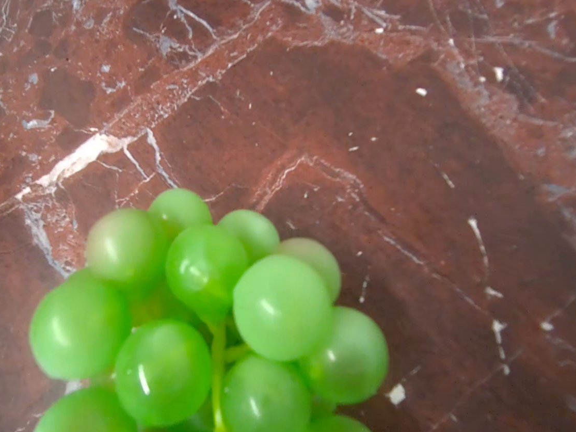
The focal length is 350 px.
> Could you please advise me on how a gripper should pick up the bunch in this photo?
Close the gripper gently around the bunch so that the round pieces aren't squashed or pulled off.
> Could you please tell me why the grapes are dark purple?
They're actually green, not purple.
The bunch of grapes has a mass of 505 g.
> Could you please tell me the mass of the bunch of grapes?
505 g.
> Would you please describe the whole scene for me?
A bunch of shiny green grapes, possibly artificial, lies at the bottom of the view. It rests on a reddish-brown, marble-like surface with white and grey veins. Nothing else is clearly visible on the surface.
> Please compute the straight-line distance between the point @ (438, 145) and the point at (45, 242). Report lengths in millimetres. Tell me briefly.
~150 mm
